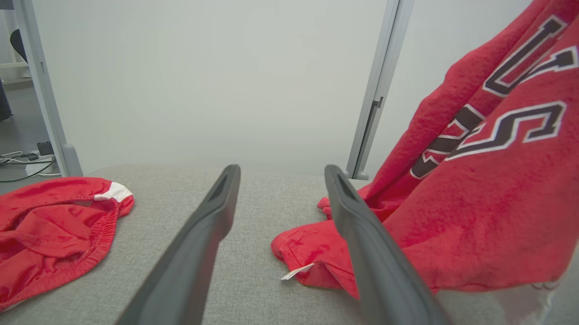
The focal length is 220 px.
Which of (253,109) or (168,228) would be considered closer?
(168,228)

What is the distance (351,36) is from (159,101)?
59.7cm

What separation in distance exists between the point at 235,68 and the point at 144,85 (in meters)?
0.285

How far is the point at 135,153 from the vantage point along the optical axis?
0.749 metres

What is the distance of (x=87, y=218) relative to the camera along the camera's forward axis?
0.262 metres

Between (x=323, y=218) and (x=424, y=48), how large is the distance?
0.591m

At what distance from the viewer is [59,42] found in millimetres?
599

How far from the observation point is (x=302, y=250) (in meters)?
0.244

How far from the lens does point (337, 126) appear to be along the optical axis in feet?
2.326

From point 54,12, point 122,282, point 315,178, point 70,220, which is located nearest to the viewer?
point 122,282

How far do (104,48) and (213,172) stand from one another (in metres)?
0.533

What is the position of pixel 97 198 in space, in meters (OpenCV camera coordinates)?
(-0.250, 0.057, 0.281)

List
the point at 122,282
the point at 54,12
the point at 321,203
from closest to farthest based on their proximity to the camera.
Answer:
1. the point at 122,282
2. the point at 321,203
3. the point at 54,12

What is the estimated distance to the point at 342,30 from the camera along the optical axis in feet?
1.952

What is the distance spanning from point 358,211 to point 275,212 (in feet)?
0.879

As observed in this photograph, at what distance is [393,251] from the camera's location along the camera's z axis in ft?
0.208

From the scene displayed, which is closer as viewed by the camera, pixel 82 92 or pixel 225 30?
pixel 225 30

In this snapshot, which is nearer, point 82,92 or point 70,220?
point 70,220

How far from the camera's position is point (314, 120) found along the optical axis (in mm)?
701

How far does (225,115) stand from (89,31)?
0.437m

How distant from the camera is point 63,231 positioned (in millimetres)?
231

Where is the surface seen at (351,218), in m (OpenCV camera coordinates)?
(0.022, 0.022, 0.075)

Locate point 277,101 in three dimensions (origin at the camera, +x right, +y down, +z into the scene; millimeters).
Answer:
(-35, -167, 676)
